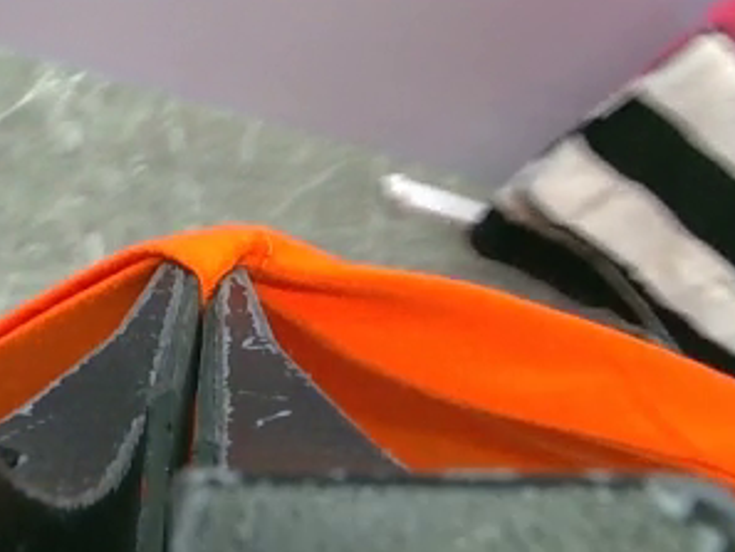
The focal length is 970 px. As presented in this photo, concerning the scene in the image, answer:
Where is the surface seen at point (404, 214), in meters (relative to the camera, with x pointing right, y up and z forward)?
(0.035, 0.063, 0.983)

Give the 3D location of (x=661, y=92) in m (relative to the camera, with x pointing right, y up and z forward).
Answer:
(0.214, 0.135, 0.727)

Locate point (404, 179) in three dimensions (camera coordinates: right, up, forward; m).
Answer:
(0.035, 0.097, 0.976)

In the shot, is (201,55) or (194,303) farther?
(201,55)

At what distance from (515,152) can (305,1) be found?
328mm

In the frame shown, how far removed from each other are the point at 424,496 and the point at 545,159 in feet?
2.54

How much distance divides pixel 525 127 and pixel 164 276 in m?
0.91

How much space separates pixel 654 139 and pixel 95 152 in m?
0.45

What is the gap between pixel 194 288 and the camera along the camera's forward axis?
0.422 ft

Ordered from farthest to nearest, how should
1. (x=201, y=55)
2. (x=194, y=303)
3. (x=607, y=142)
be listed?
1. (x=201, y=55)
2. (x=607, y=142)
3. (x=194, y=303)

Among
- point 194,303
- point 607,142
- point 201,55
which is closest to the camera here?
point 194,303

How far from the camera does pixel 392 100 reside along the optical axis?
36.85 inches

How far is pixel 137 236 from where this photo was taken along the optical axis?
0.78 meters

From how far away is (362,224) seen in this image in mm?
940

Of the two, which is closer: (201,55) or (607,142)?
(607,142)

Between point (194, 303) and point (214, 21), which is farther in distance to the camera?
point (214, 21)

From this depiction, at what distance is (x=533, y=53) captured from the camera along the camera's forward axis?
0.91 meters

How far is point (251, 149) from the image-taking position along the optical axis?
0.90 m

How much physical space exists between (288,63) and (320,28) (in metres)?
0.05

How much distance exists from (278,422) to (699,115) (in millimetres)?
706

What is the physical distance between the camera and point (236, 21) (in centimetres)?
81.3

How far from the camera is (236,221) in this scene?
84.7 centimetres

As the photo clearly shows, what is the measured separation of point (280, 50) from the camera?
2.799 ft
